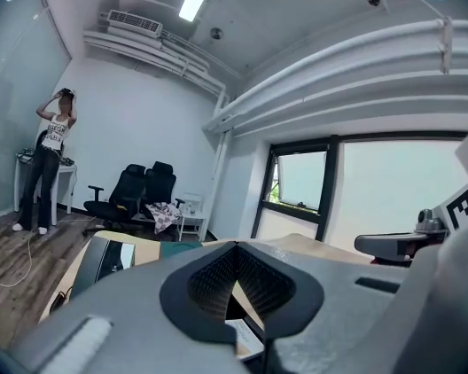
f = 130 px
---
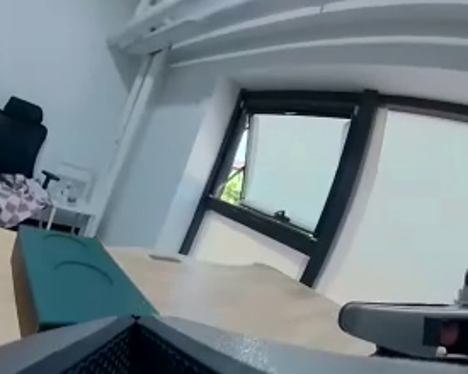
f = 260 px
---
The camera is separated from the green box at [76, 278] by 0.28 metres.
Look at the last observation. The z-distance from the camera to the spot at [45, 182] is 1.70 metres.
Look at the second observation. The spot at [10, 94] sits 1.52 metres from the camera.
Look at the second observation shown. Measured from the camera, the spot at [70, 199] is 1.83 metres away.
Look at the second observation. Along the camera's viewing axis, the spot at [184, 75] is 2.11 metres out.
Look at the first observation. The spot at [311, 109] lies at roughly 1.18 metres from the camera.
